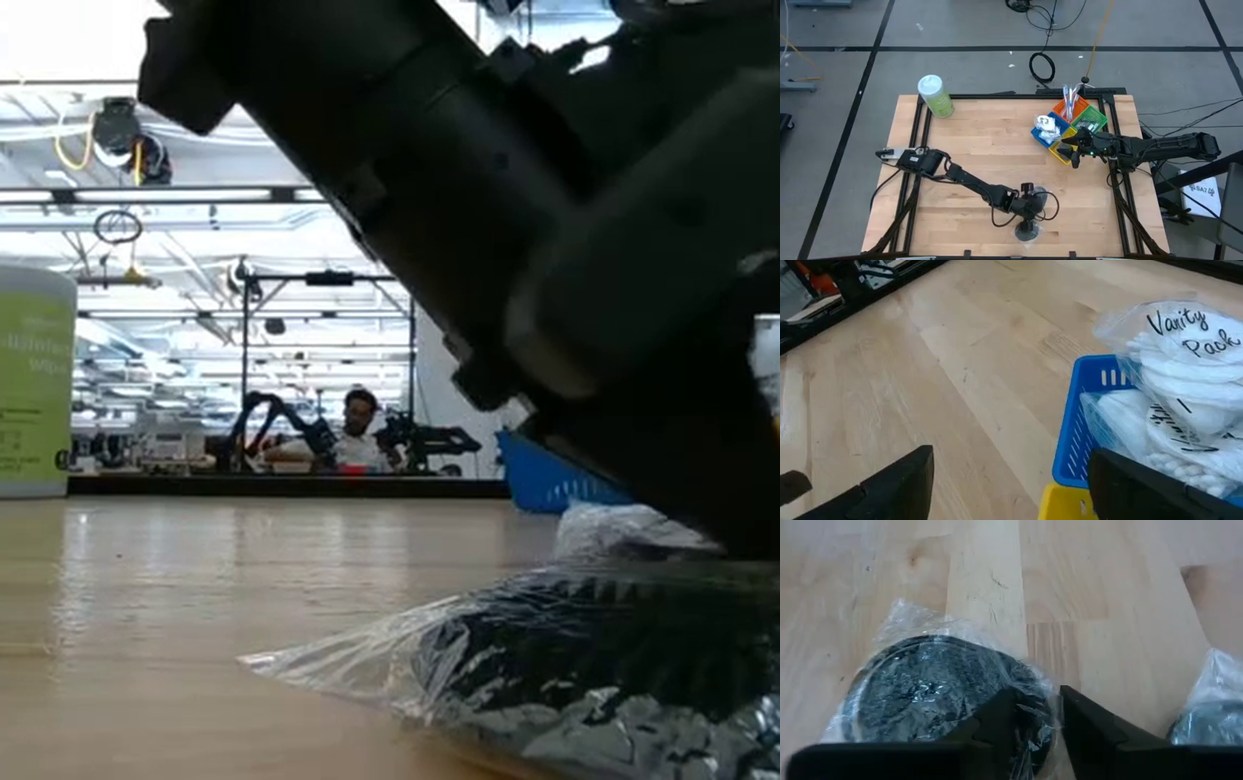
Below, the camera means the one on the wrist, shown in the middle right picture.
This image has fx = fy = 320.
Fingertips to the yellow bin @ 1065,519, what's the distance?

The gap is 0.094 meters.

